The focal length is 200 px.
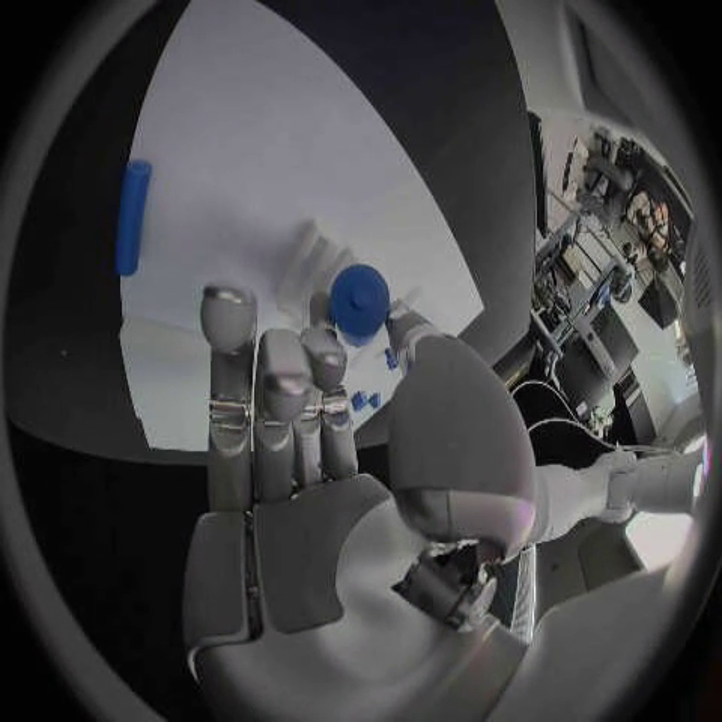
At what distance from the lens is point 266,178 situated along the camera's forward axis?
8.6 centimetres

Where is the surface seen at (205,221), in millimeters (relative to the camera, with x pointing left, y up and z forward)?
(86, 64, 86)

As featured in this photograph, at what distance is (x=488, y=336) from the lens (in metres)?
0.368

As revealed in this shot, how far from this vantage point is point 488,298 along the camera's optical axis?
0.867 ft

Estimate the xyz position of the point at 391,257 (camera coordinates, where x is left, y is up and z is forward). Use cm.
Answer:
(-2.9, 6.7, 15.4)

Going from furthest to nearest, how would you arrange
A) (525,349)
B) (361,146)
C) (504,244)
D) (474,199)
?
(525,349)
(504,244)
(474,199)
(361,146)

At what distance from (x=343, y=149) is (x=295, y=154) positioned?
0.027m

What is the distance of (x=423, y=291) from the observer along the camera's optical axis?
194mm

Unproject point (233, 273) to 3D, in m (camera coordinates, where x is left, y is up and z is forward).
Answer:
(0.081, 0.047, 0.115)

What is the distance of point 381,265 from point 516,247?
211 millimetres

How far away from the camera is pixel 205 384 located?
169mm

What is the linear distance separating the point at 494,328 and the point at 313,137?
1.350 feet

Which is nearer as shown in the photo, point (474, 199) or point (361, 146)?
point (361, 146)

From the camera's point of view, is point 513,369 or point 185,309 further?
point 513,369

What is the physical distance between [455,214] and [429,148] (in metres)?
0.058

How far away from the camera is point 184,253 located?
0.090 meters

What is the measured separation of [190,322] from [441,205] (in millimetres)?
209

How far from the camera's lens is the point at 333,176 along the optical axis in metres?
0.099

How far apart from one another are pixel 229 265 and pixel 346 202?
0.269 ft

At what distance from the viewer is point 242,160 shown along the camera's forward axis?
7.4 cm

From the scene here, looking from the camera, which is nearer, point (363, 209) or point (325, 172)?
point (325, 172)

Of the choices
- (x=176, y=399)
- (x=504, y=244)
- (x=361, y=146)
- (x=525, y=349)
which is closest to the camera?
(x=361, y=146)

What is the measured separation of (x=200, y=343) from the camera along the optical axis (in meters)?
0.138
